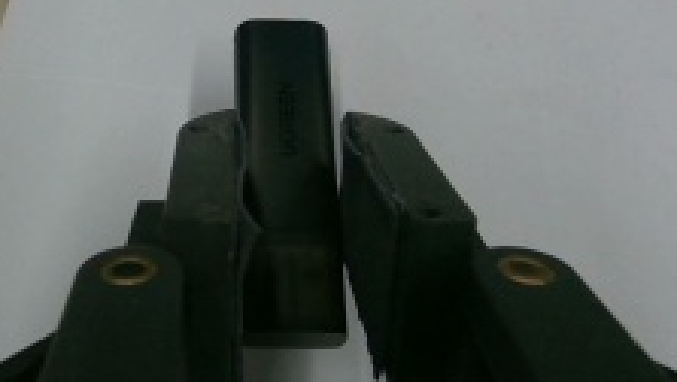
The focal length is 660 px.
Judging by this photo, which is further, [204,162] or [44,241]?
[44,241]

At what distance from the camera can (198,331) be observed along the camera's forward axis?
0.07 meters

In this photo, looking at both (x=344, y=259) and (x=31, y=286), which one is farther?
(x=31, y=286)

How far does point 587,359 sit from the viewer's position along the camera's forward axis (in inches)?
2.44

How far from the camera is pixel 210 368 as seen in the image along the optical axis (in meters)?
0.07

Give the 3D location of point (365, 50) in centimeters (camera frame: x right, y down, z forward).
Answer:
(0.6, -3.3, 15.2)

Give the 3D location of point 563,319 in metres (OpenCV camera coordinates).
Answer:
(0.021, 0.012, 0.067)

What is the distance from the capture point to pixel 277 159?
0.10 meters

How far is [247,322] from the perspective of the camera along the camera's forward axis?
0.09 meters

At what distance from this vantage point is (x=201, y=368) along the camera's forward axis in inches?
2.91

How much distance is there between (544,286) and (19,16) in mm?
126

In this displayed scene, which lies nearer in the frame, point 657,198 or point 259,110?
point 259,110

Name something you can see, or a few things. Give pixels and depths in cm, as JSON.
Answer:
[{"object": "small black block", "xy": [286, 119], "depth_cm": 10.0}]

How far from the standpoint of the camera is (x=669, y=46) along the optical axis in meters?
0.17

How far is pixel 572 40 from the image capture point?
0.16 meters

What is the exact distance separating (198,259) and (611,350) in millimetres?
41

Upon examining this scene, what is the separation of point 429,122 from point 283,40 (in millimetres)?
47

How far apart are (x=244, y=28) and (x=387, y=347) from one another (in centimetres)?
6.0
